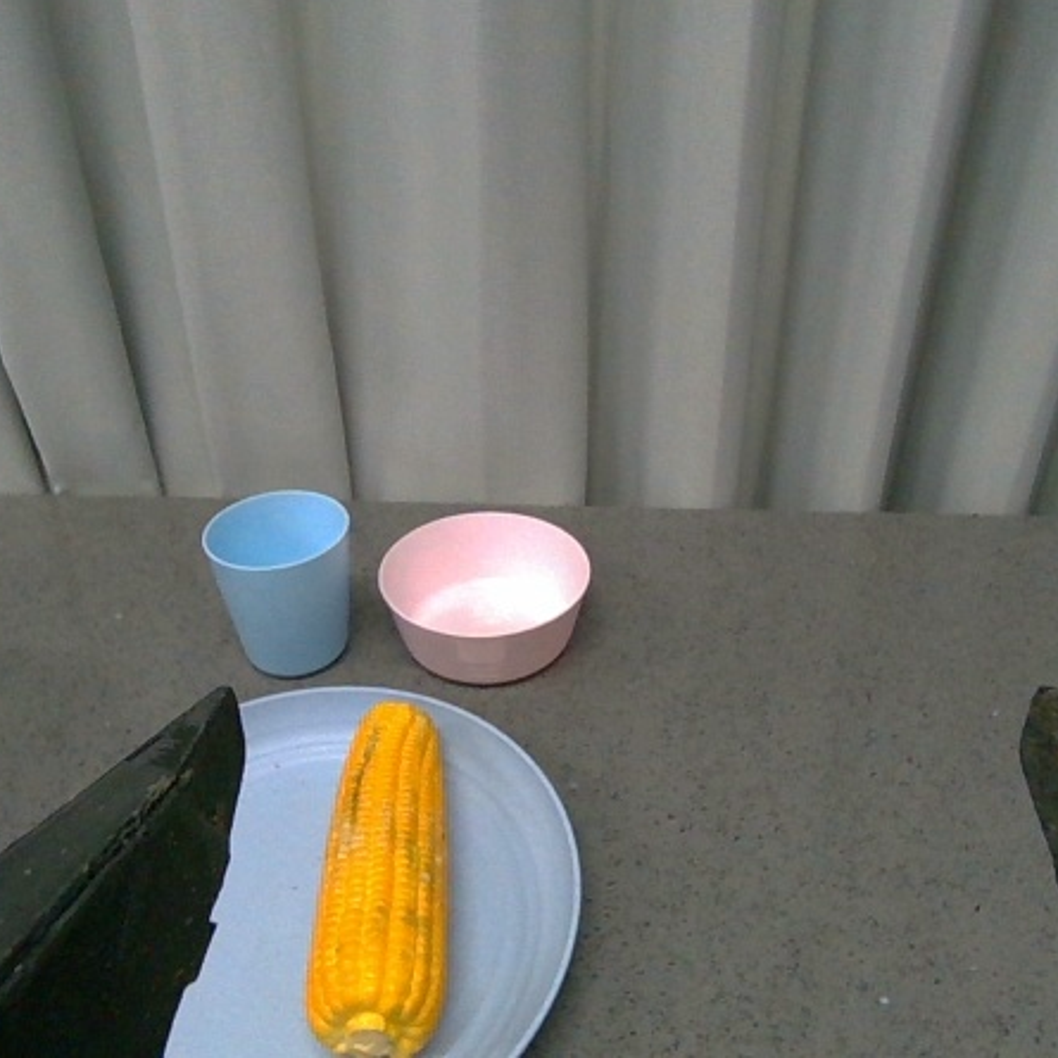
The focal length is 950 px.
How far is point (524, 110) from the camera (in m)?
0.553
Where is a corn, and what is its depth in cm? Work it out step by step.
Pixel: (383, 902)
Edge pixels: (324, 876), (445, 883)
Size in the image = √((445 − 324)² + (883 − 876)²) = 121 px
Real size ≈ 4.7 cm
Depth = focal length × real size ÷ size in the image = 950 × 4.7 ÷ 121 = 36.9 cm
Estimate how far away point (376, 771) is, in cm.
40.8
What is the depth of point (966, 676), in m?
0.528
